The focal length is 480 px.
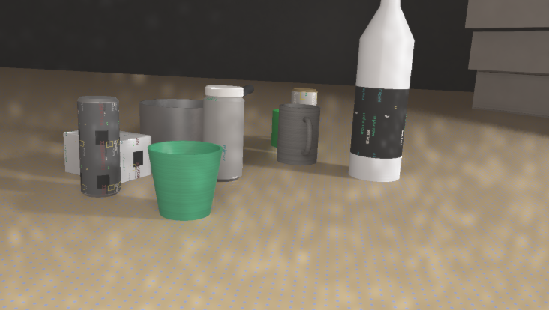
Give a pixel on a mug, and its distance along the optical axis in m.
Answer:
[298, 134], 0.884 m

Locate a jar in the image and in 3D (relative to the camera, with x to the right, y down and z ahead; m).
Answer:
[225, 127], at (-0.075, -0.042, 0.731)

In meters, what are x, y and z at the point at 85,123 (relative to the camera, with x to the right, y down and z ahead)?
(-0.247, -0.041, 0.622)

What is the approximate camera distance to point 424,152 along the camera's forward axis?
3.554 ft

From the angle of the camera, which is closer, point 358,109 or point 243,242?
point 243,242

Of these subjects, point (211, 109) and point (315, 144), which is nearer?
point (211, 109)

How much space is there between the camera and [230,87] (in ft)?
2.440

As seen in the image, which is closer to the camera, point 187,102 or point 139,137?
point 139,137

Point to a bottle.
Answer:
(382, 93)

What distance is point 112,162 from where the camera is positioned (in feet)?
2.113

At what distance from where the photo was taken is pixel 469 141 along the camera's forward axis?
4.123 feet

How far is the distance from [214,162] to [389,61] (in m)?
0.354

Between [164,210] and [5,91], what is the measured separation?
5.663 feet

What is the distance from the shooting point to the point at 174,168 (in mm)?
550

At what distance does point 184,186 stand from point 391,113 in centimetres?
38.5

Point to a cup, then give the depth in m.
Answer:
[184,177], 0.554 m

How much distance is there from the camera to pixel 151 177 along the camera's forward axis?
0.763 metres

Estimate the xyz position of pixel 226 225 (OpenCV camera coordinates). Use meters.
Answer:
(-0.058, 0.084, 0.568)

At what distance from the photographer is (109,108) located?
0.626 m

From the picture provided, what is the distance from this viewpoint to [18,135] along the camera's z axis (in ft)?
3.434

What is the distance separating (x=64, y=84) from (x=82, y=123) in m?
2.048
